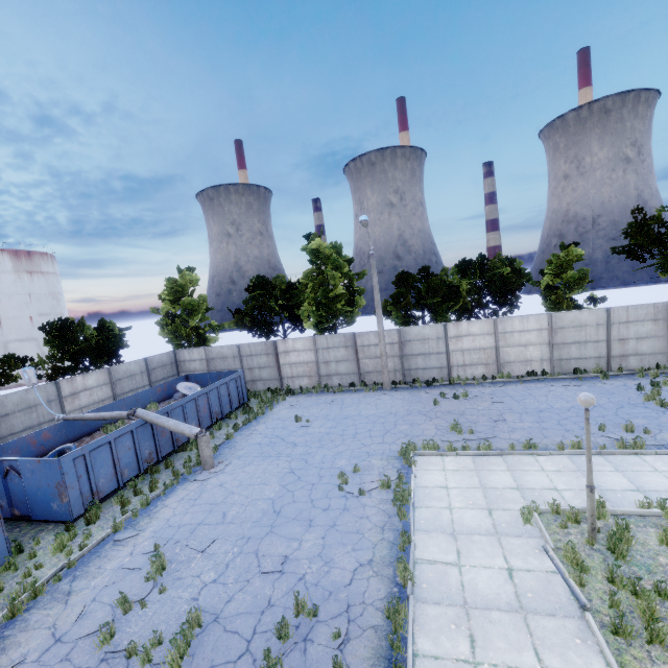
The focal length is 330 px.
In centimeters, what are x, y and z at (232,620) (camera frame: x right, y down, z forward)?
(-207, 584, 681)

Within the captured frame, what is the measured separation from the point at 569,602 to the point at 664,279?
97489mm

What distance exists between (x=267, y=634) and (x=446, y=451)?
832 cm

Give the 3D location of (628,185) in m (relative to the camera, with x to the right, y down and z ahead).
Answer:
(69.36, -34.98, 78.56)

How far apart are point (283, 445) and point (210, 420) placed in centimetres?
546

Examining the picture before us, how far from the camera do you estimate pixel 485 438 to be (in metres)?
13.1

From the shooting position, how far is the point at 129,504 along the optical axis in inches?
458

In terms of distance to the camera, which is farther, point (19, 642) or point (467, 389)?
point (467, 389)

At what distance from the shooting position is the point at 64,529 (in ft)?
34.2

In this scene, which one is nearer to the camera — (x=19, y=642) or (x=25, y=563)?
(x=19, y=642)

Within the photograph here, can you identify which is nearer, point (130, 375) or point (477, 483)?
point (477, 483)

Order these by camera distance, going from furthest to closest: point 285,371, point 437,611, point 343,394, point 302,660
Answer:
1. point 285,371
2. point 343,394
3. point 437,611
4. point 302,660

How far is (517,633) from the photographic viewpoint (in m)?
5.88

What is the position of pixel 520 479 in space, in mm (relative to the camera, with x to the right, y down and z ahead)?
(5713, 4465, 10242)

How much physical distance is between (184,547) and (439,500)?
722 centimetres

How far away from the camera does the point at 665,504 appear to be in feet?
26.3

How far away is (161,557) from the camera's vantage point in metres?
8.28

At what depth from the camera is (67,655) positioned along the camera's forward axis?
6.50 meters

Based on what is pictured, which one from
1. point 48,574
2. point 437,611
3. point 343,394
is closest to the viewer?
point 437,611

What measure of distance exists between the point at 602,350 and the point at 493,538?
54.1 feet

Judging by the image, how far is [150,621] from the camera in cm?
695

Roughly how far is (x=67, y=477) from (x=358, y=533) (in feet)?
30.9

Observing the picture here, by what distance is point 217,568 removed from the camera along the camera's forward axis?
27.0ft
